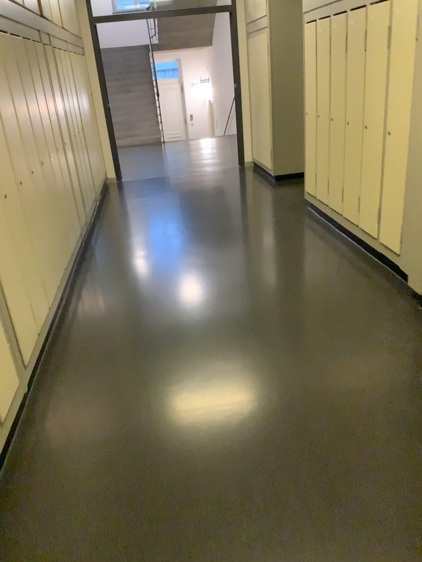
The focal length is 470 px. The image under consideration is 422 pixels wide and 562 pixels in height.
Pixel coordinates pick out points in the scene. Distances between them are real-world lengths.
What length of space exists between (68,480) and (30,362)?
26.3 inches

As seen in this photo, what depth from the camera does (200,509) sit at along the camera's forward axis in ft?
5.61

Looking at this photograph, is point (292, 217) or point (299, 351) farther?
point (292, 217)

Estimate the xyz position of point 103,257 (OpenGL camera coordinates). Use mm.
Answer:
(-964, 163, -4227)

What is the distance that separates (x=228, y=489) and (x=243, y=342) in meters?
1.06

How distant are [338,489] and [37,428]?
4.48ft

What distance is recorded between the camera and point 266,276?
3539 mm

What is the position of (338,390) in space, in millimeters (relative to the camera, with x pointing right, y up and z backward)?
(617, -558, -2250)

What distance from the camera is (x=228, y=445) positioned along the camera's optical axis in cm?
199

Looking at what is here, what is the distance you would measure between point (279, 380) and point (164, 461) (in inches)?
28.9

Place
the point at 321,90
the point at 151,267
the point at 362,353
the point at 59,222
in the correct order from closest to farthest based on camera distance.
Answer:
the point at 362,353 → the point at 59,222 → the point at 151,267 → the point at 321,90

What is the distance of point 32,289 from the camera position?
254cm

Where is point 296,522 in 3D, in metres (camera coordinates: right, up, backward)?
(0.30, -0.86, -1.63)

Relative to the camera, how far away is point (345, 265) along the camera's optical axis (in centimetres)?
359

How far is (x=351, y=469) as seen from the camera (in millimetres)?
1812

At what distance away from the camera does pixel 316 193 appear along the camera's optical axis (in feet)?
15.4

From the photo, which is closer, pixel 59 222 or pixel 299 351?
pixel 299 351

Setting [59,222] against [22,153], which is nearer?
[22,153]

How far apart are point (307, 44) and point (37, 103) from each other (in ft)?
8.10

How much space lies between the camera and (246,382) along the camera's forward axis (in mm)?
2391

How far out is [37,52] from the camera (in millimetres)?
3441

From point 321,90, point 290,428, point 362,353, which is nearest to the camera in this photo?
point 290,428

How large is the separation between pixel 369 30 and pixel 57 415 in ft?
10.1
